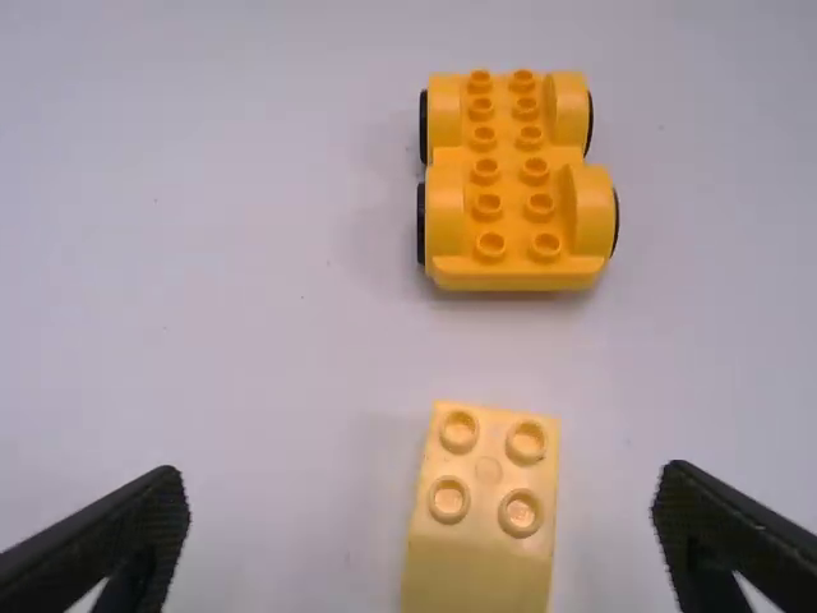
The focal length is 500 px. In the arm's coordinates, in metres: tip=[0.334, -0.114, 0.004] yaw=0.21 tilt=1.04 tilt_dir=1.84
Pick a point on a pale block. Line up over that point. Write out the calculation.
Pale block: at (485, 511)
Where the gripper would land: (426, 501)
Offset right in the picture ≈ 0.012 m
Offset up in the picture ≈ -0.002 m
Picture right, in the arm's axes = (cos(yaw), sin(yaw)) = (cos(0.21), sin(0.21)) = (0.978, 0.208)
Picture up, in the arm's axes = (-sin(yaw), cos(yaw)) = (-0.208, 0.978)
Move = offset right × picture right + offset up × picture up = 0.012 × (0.978, 0.208) + (-0.002) × (-0.208, 0.978) = (0.012, 0.001) m
Goal = tip + move = (0.334, -0.114) + (0.012, 0.001) = (0.346, -0.113) m
Length of the move = √(0.012² + 0.001²) = 0.012 m
Lined up to begin with (within 0.02 m)? 0.012 < 0.02, so yes
